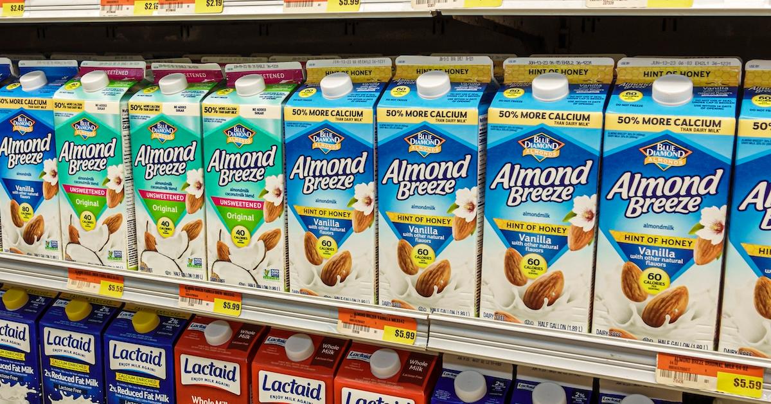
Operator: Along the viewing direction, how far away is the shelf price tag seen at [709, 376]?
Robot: 29.3 inches
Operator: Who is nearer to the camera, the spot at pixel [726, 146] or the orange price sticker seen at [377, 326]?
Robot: the spot at pixel [726, 146]
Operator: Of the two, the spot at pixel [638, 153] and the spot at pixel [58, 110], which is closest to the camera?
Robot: the spot at pixel [638, 153]
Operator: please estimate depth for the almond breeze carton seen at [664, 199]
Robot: 29.2 inches
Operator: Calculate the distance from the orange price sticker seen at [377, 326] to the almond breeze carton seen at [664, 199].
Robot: 11.2 inches
